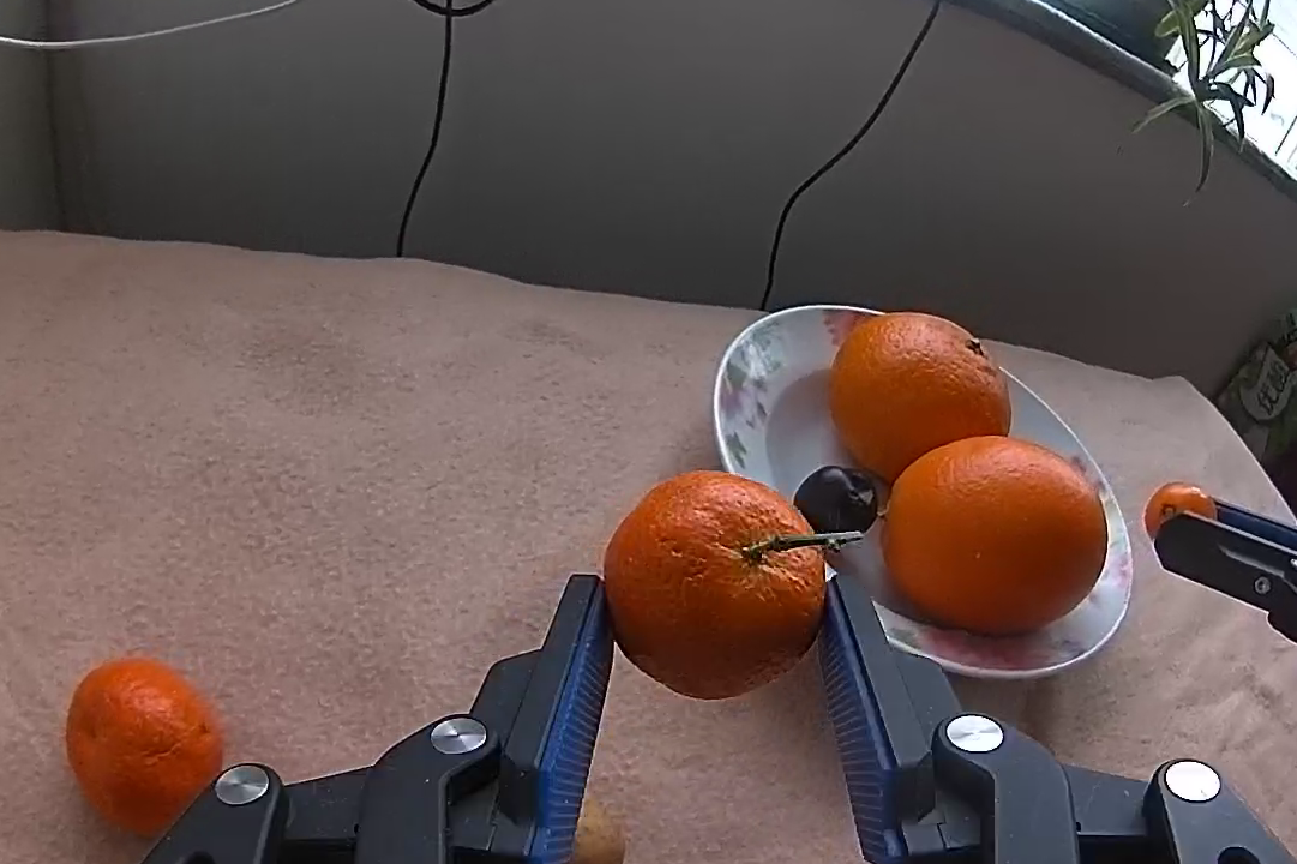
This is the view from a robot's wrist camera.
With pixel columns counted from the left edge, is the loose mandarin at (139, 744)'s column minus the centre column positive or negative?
negative

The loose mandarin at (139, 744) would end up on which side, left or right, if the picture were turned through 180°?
right

